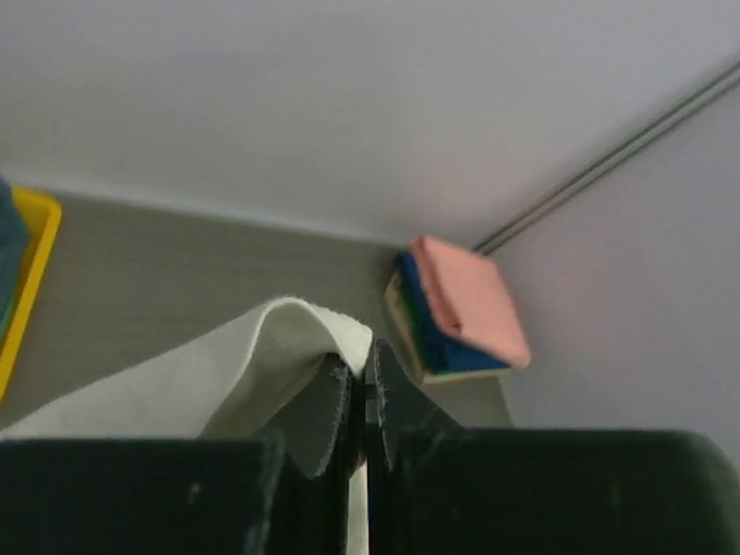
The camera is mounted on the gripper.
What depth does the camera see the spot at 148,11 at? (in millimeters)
545 mm
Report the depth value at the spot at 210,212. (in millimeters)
840 mm
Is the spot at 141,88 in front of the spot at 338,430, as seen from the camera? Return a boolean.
False
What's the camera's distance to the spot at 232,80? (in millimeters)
643 mm
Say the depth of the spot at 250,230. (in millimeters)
873 mm
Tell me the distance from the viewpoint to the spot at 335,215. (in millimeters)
944 mm
